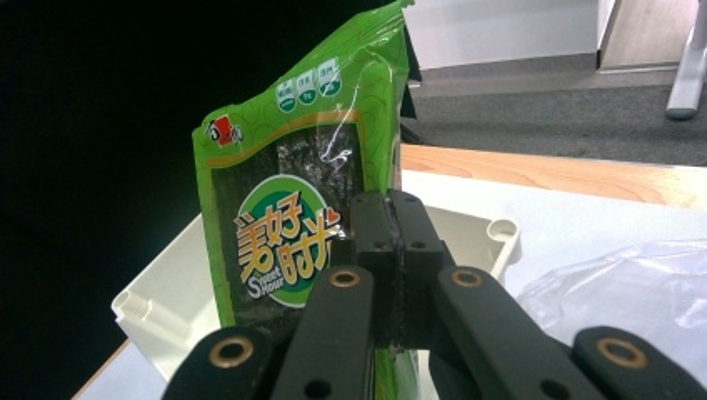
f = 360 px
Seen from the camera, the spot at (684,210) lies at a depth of 26.9 cm.
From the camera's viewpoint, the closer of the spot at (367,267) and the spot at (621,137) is the spot at (367,267).
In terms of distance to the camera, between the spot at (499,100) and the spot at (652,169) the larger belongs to the spot at (499,100).
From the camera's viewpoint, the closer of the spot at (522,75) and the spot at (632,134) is the spot at (632,134).
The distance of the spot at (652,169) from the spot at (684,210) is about 6.7 cm.
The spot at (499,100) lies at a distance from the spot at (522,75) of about 18.5 cm.
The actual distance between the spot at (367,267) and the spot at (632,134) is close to 141.5 cm.
